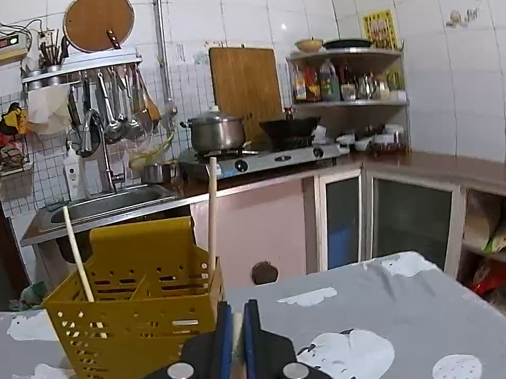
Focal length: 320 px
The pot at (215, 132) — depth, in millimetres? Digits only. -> 1311
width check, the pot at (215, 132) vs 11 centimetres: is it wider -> yep
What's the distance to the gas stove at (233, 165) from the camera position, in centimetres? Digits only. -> 124.9
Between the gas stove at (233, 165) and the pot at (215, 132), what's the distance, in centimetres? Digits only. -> 18.3
